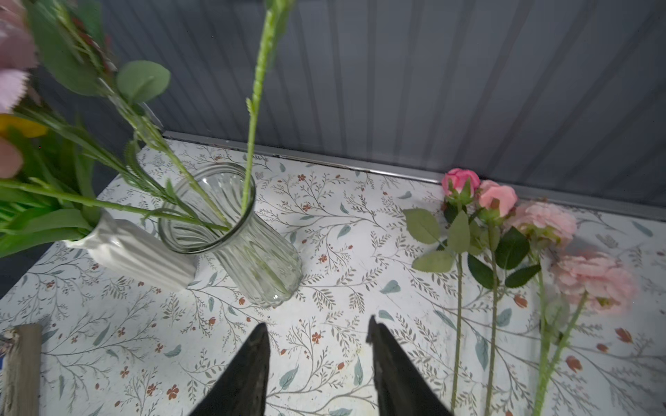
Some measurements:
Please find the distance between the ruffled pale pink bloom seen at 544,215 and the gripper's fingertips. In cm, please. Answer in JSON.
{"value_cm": 37.1}
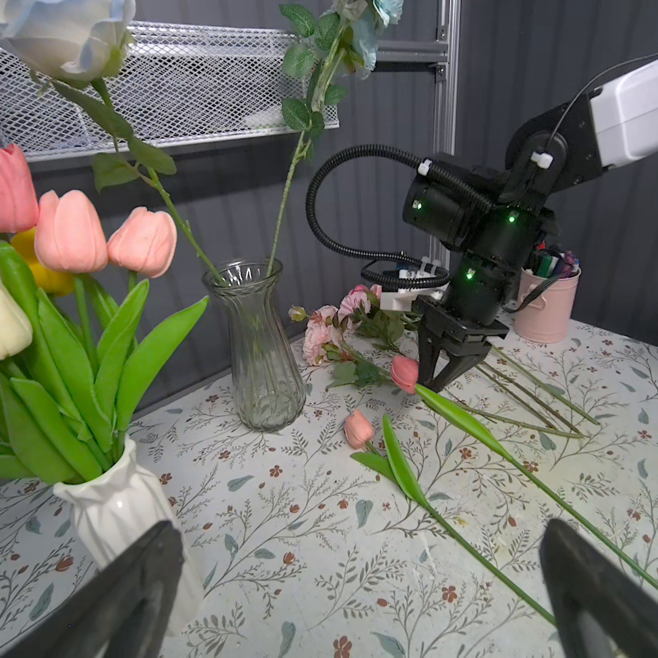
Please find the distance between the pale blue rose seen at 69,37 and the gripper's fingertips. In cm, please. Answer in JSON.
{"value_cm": 26.0}
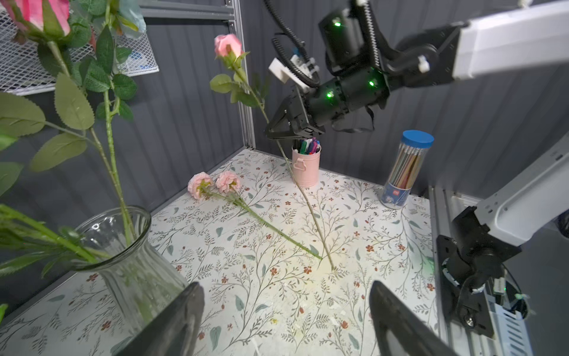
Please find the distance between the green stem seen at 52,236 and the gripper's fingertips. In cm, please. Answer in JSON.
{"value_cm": 27.1}
